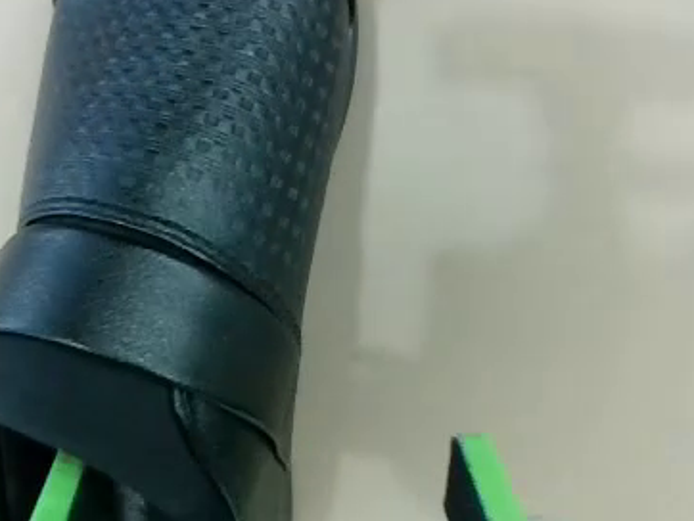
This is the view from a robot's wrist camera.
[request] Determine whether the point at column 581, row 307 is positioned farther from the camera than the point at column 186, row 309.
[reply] yes
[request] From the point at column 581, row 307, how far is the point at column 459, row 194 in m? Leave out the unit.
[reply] 0.048
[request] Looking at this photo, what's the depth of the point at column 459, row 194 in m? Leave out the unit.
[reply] 0.190
